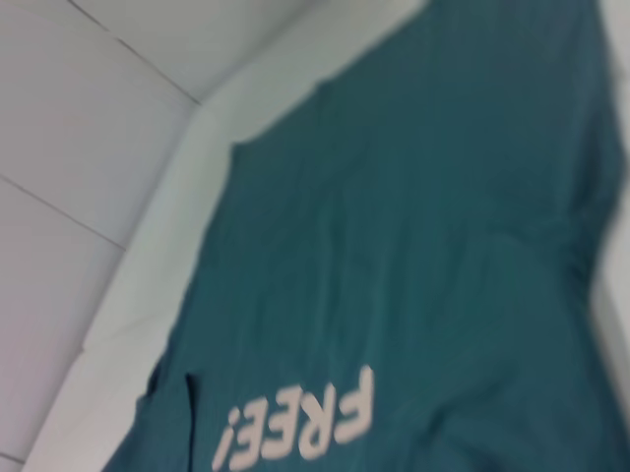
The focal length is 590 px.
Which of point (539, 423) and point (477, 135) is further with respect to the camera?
point (477, 135)

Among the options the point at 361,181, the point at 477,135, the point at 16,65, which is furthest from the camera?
the point at 16,65

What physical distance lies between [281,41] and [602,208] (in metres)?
0.855

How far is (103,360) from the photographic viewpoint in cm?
85.5

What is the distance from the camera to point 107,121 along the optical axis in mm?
1162

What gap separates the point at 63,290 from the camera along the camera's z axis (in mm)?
1015

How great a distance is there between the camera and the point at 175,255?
34.28 inches

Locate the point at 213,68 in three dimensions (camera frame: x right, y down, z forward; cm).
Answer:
(-22.0, -34.8, 122.7)

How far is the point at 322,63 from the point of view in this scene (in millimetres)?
843

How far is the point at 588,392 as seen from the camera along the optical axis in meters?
0.277

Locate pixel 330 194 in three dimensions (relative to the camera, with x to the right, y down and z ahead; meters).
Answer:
(0.009, -0.044, 0.590)

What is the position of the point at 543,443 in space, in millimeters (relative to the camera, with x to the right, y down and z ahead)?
(103, 95, 278)

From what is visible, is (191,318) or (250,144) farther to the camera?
(250,144)

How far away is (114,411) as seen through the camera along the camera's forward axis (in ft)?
2.369

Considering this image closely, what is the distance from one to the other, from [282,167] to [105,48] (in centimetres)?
67.4

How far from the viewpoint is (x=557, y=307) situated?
1.031 ft

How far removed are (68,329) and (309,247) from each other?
2.030 feet

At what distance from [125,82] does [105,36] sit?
0.319ft

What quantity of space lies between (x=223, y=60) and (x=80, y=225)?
0.430m

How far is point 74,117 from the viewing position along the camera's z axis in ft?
3.667

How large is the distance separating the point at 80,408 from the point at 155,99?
677mm

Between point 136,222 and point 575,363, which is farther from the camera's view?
point 136,222

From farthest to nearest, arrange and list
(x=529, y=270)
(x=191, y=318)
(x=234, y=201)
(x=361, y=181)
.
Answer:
1. (x=234, y=201)
2. (x=191, y=318)
3. (x=361, y=181)
4. (x=529, y=270)
